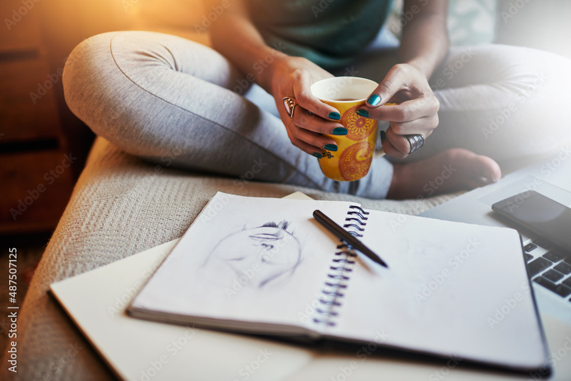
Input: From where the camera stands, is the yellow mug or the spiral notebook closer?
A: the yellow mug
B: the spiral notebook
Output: B: the spiral notebook
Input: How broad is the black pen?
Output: 1.0 cm
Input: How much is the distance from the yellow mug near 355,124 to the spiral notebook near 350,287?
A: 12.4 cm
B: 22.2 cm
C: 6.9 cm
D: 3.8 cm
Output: B: 22.2 cm
